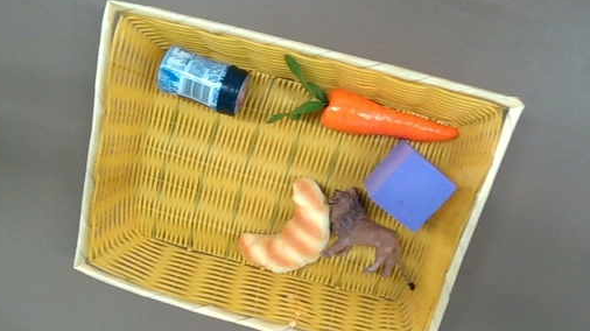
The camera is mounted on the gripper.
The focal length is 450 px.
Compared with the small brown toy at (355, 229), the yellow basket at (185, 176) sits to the left in the photo.
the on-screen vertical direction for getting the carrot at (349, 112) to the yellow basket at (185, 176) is down
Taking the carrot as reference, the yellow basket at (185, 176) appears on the left side in the photo.
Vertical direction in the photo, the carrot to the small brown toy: down.
